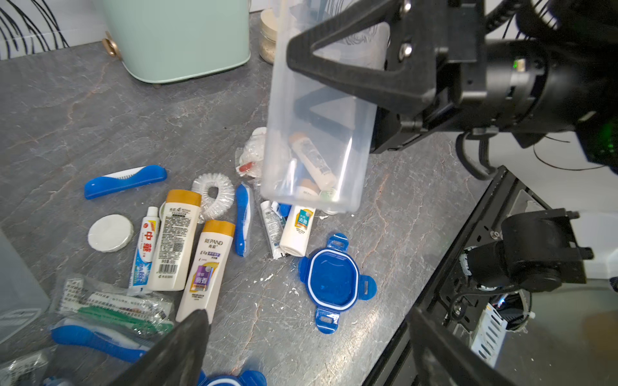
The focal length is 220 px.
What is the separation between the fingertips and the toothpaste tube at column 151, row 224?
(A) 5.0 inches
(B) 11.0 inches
(B) 11.0 inches
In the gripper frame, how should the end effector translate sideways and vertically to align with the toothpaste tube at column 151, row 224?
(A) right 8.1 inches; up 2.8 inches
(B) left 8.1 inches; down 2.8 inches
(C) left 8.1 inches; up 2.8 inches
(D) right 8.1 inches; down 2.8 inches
(B) left 8.1 inches; down 2.8 inches
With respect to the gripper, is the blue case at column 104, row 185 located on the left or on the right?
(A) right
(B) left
(B) left
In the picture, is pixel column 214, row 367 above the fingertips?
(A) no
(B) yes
(A) no
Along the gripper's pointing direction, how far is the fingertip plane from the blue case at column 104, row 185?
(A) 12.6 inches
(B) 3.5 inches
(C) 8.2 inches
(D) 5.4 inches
(C) 8.2 inches
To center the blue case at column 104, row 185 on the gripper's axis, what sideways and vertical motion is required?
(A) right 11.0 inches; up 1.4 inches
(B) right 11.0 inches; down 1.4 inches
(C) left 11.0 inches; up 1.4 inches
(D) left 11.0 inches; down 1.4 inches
(D) left 11.0 inches; down 1.4 inches
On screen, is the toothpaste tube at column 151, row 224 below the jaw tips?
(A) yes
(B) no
(B) no
